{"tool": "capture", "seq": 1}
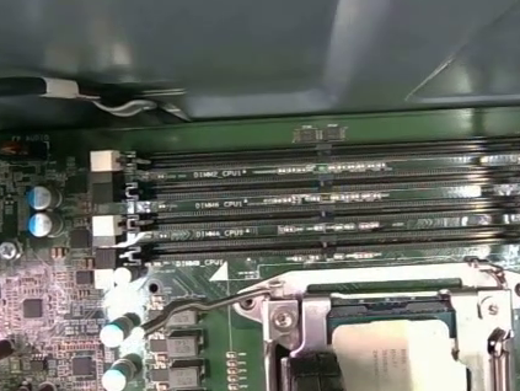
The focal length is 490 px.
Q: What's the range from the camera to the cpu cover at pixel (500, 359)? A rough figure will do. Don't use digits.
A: six inches
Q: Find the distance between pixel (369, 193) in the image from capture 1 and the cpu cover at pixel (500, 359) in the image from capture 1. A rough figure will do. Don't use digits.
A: three inches
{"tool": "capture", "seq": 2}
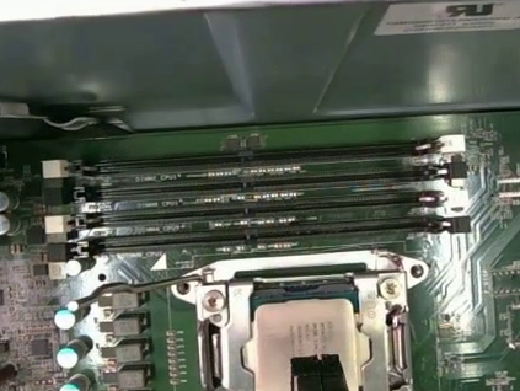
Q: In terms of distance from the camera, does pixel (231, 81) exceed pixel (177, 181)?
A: no
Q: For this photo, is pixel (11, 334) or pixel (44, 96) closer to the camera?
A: pixel (44, 96)
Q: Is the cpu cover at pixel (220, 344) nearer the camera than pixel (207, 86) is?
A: no
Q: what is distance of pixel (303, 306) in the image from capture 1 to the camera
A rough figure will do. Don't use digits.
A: six inches
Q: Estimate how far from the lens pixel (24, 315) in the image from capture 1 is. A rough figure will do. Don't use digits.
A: seven inches
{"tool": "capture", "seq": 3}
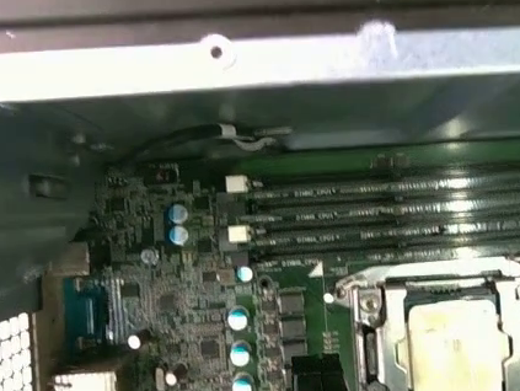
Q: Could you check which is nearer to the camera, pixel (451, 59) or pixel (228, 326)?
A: pixel (451, 59)
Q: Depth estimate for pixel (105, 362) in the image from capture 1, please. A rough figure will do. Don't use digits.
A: seven inches
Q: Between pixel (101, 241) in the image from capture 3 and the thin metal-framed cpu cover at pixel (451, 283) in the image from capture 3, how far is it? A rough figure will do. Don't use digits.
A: six inches
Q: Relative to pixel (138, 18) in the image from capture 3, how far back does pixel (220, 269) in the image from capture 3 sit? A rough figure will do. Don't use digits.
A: six inches
